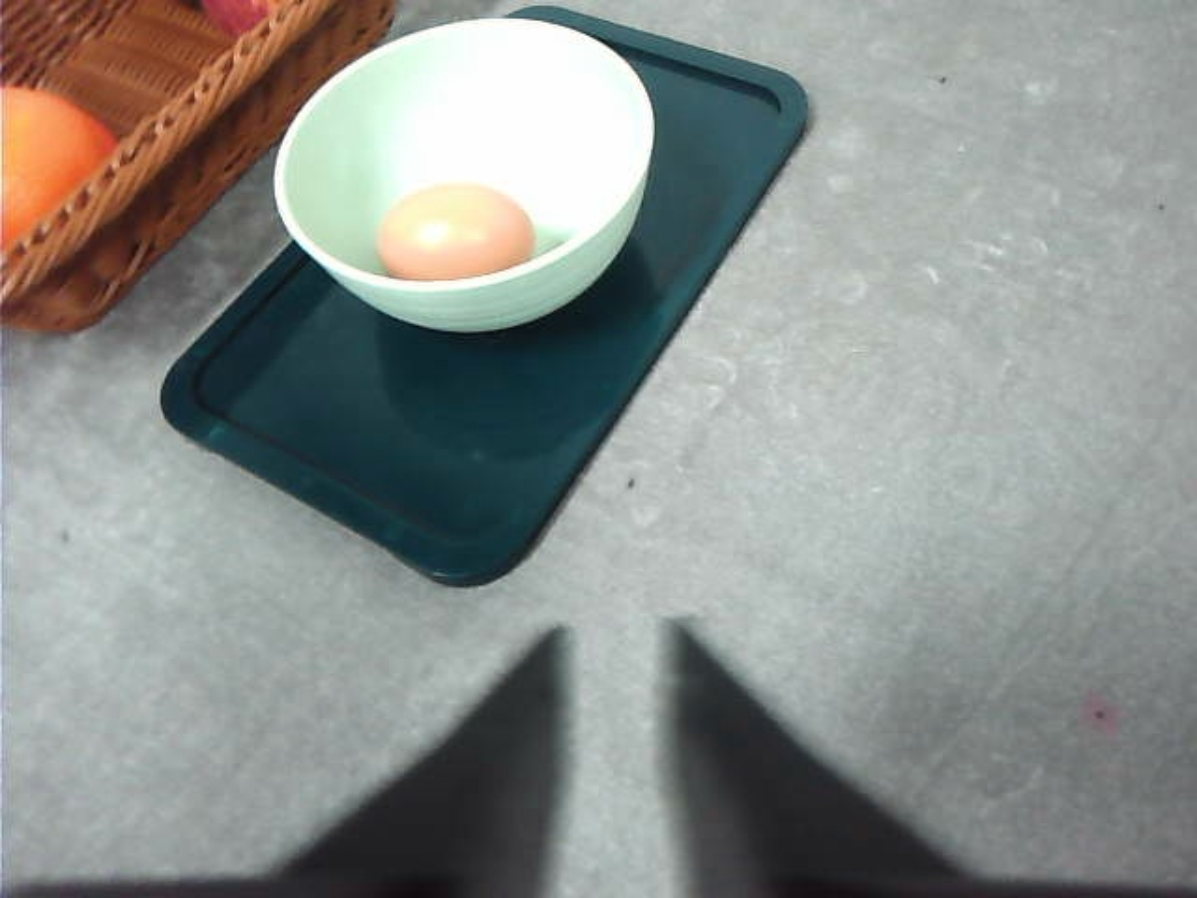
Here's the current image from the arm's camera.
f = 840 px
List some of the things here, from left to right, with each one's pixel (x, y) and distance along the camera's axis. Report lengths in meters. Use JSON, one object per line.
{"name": "orange fruit", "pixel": [51, 144], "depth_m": 0.334}
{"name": "brown wicker basket", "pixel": [191, 105], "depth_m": 0.317}
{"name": "brown egg", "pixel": [447, 231], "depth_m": 0.295}
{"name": "dark green tray", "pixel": [451, 453], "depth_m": 0.303}
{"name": "light green bowl", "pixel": [547, 115], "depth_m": 0.338}

